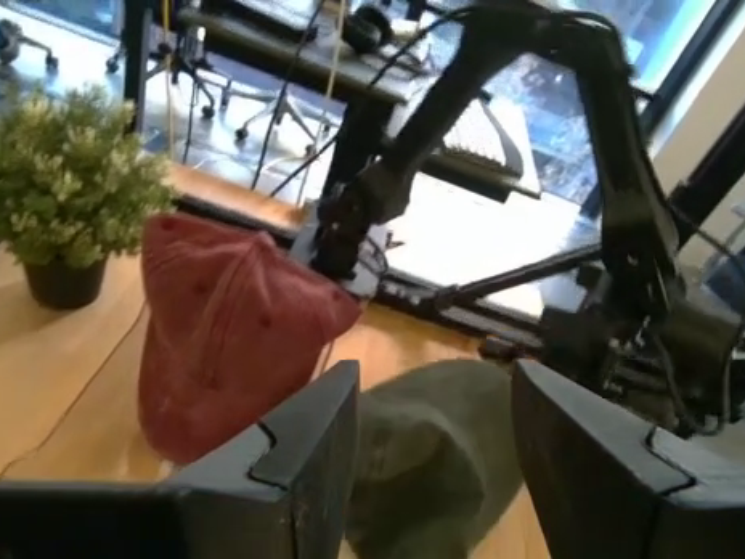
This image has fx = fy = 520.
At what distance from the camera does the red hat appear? About 39.2 centimeters.
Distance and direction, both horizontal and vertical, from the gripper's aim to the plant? Left 26.7 centimeters; up 1.0 centimeters.
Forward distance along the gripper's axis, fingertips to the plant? About 31.8 centimeters.
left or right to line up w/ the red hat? Left.
